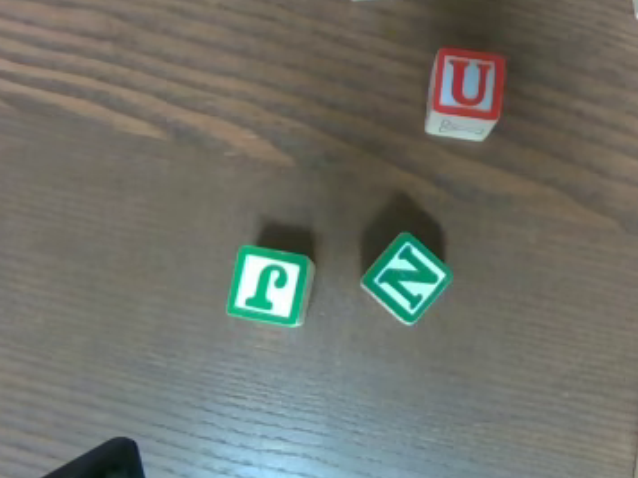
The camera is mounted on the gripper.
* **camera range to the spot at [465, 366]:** 0.27 metres
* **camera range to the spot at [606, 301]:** 0.26 metres
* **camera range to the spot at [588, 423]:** 0.26 metres
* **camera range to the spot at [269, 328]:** 0.28 metres
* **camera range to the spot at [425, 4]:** 0.29 metres
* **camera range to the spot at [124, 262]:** 0.28 metres
